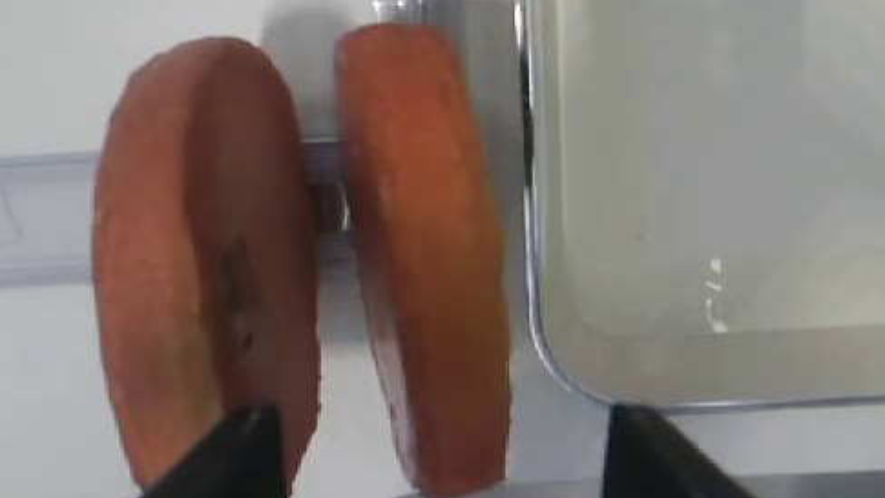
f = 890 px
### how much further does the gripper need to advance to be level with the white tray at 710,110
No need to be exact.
Depth-wise, along the approach, the white tray at 710,110 lies in front of the fingers by 12 cm.

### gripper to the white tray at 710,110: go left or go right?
To bring the tool in line with the white tray at 710,110, nudge it right.

